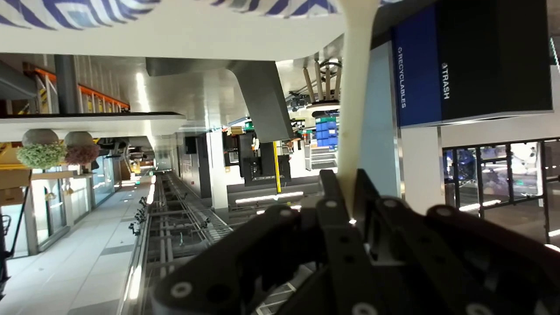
How far is the spot at (x=160, y=271) from me, looking through this camera? 479 cm
How far is the spot at (x=219, y=268) from me, looking through this camera? 9 cm
How far is the spot at (x=517, y=37) from me, looking through this camera? 171 cm
How far is the spot at (x=84, y=87) from me, looking through this camera? 329 cm
How far is the spot at (x=467, y=106) from me, looking through this camera? 186 cm
